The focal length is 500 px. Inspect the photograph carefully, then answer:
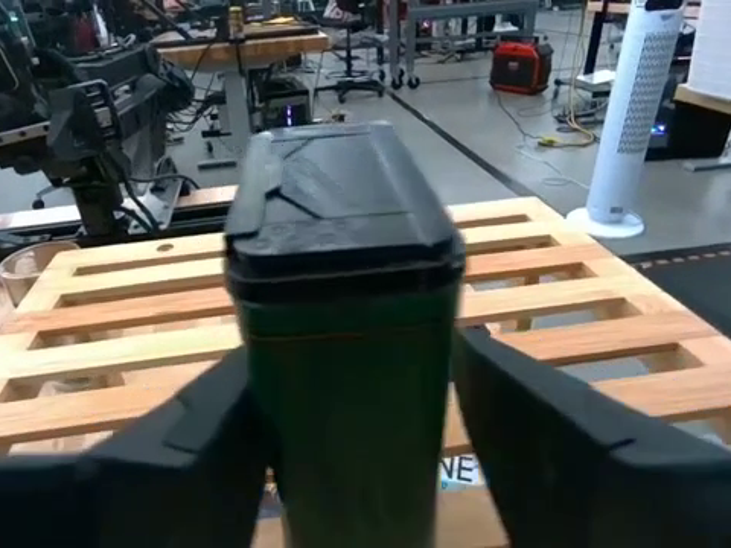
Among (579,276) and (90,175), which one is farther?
(90,175)

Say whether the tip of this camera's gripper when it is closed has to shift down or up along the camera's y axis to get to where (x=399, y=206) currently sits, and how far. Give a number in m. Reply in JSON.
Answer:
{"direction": "up", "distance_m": 0.028}

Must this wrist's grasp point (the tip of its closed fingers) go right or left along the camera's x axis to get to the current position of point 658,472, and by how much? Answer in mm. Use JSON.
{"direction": "right", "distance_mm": 31}

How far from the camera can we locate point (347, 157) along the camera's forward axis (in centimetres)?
8.8

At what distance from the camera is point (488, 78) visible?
4734 mm

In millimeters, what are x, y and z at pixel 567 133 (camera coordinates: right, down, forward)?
(1284, -906, 3311)

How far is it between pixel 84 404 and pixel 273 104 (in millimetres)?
2545

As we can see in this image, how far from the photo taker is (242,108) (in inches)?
79.41

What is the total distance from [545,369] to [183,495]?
0.061 meters

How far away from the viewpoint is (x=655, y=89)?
1.852m

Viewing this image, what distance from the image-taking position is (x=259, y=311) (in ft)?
0.210

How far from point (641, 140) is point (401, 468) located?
7.237 ft

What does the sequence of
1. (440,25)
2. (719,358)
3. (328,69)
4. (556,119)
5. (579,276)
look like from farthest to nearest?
1. (440,25)
2. (328,69)
3. (556,119)
4. (579,276)
5. (719,358)

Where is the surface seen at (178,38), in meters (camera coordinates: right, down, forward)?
(-0.764, -0.963, 1.949)

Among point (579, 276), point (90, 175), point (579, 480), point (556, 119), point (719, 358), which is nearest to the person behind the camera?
point (579, 480)

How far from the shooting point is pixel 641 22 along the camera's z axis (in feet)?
5.738

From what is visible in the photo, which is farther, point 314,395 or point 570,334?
point 570,334

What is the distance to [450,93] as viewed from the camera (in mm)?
4377

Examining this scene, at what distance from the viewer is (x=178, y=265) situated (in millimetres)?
215

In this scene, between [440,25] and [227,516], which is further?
[440,25]

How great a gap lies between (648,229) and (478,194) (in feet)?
2.470

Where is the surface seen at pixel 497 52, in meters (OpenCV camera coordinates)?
(1.083, -1.844, 4.225)

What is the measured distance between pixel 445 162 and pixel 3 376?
2.948 metres

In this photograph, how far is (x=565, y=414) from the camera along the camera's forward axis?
7.0cm

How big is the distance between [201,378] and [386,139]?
0.181 ft

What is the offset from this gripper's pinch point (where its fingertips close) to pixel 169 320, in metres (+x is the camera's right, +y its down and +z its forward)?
(-0.075, 0.000, 0.075)

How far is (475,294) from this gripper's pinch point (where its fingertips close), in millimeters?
91
